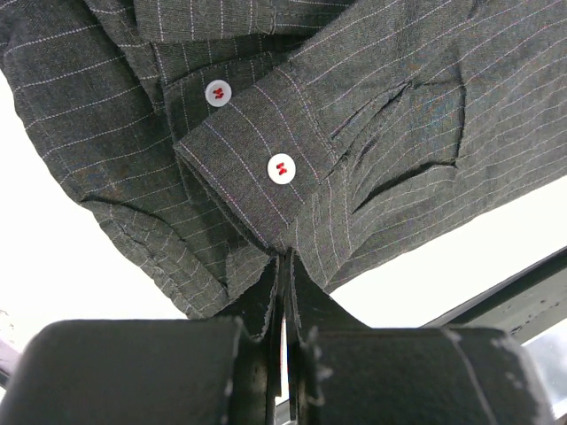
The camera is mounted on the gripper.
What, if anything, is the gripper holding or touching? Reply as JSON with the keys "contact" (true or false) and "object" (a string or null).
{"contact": true, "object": "dark pinstriped garment"}
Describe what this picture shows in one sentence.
A black gripper reaches in from the bottom to a crumpled dark grey pinstriped garment with white buttons, lying on a white surface.
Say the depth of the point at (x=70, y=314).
19.2 centimeters
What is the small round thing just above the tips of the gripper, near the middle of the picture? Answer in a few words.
A white button with red thread
